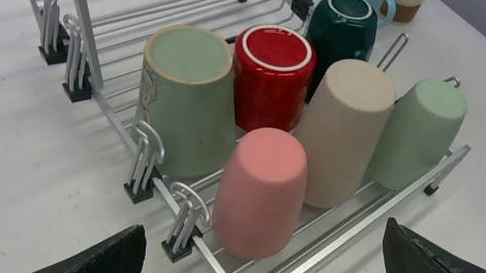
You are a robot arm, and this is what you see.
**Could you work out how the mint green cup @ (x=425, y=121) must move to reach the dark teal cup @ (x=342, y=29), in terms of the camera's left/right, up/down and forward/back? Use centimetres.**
7.1 cm to the left, 9.8 cm up and 3.5 cm forward

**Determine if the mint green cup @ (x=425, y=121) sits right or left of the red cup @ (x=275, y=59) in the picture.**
Right

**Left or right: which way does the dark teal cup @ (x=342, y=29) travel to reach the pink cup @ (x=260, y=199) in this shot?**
Left

